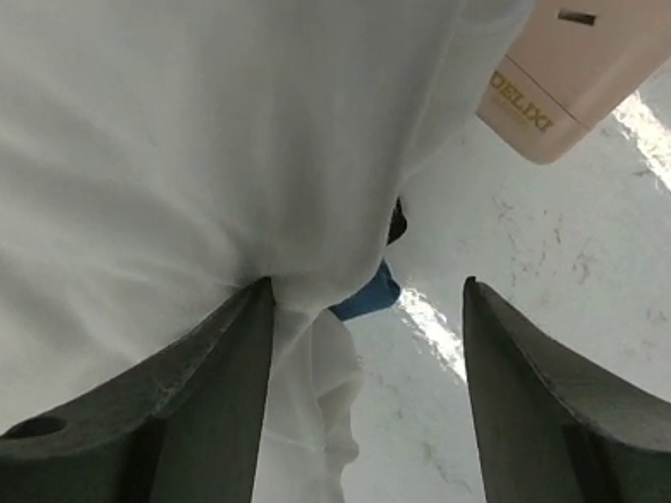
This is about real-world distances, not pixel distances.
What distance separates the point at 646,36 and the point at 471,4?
4.1 cm

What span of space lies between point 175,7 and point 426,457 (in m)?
0.201

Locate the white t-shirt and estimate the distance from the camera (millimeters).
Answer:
(122, 48), 137 millimeters

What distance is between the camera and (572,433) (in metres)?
0.070

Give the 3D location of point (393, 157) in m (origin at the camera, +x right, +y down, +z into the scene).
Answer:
(0.011, -0.018, 0.128)

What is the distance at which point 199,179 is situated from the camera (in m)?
0.146

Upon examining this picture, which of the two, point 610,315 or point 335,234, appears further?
point 610,315

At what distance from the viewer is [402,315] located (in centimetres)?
24.2

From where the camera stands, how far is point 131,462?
2.60 inches

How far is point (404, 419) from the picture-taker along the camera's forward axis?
263 millimetres

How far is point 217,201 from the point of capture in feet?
0.483

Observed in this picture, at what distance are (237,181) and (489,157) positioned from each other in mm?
95

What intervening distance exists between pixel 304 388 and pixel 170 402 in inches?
3.39

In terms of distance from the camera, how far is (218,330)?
11.5cm

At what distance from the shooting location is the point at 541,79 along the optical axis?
0.139m

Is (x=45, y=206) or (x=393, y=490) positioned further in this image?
(x=393, y=490)

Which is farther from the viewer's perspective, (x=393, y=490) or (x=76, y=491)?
(x=393, y=490)

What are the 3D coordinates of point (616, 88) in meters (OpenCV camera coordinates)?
(0.060, -0.035, 0.138)

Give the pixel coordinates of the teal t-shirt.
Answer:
(369, 297)
